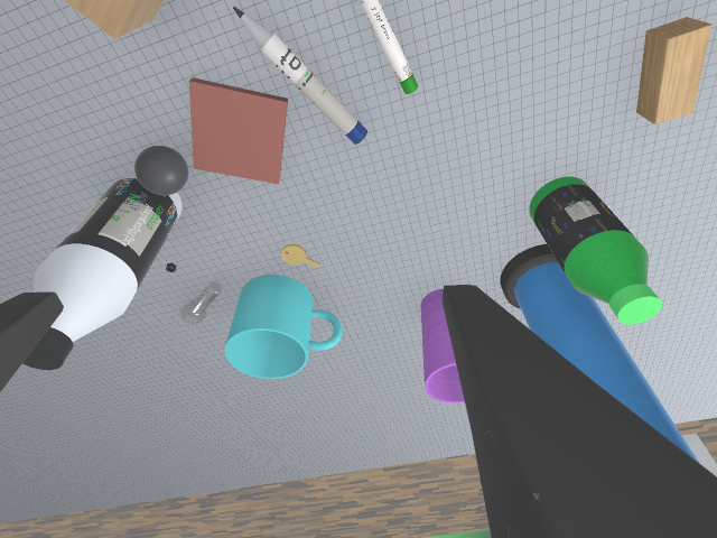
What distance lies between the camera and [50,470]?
796 millimetres

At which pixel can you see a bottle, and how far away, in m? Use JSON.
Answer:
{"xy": [102, 263], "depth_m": 0.286}

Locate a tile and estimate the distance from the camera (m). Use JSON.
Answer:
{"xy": [236, 130], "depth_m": 0.342}

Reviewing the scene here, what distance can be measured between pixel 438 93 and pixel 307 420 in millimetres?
561

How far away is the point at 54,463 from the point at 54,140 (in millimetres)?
723

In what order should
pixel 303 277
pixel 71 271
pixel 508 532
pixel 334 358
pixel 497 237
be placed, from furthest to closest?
pixel 334 358 > pixel 303 277 > pixel 497 237 > pixel 71 271 > pixel 508 532

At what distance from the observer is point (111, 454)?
0.756m

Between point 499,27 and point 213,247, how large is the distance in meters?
0.337

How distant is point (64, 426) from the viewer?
26.91 inches

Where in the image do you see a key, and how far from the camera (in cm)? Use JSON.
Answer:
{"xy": [297, 256], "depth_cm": 44.2}

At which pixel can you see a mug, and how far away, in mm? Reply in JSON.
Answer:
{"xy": [279, 314], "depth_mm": 421}

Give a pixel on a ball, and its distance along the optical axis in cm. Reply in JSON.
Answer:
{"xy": [161, 170], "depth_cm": 33.3}

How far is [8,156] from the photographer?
1.191 feet

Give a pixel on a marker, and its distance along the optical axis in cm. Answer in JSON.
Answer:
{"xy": [304, 80], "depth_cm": 31.0}

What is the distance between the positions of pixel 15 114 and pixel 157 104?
0.123 metres

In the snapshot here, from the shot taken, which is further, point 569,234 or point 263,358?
point 263,358

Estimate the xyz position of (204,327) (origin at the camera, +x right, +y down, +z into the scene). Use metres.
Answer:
(-0.202, 0.077, 0.523)

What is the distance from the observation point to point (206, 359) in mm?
567

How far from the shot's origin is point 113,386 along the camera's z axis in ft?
1.991

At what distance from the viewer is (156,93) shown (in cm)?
33.0

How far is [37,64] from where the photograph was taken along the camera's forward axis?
0.314 meters

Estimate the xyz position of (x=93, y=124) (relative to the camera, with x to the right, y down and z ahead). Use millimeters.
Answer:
(-230, -125, 346)

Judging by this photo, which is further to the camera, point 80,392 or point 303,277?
point 80,392
